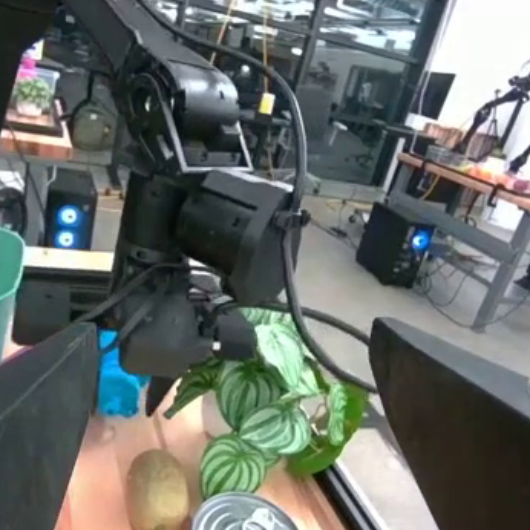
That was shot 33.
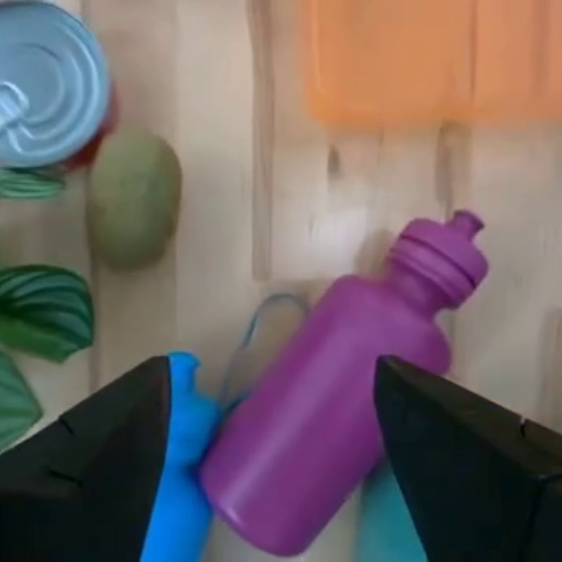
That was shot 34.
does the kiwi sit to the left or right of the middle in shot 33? left
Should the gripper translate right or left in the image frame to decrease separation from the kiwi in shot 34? left
